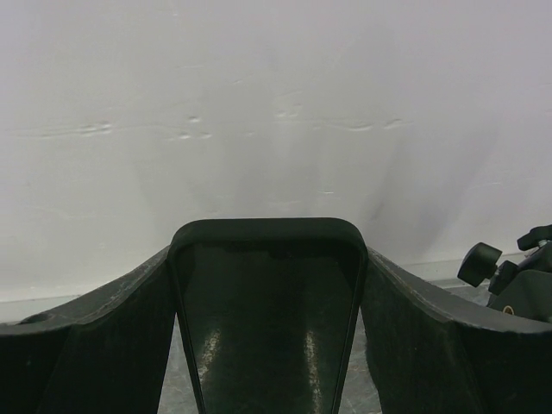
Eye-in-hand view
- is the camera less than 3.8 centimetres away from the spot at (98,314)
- no
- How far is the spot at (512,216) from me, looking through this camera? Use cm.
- About 32.3 centimetres from the camera.
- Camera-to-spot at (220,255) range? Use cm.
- About 12.2 centimetres.
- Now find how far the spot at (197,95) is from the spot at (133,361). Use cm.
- Close to 14.9 centimetres.
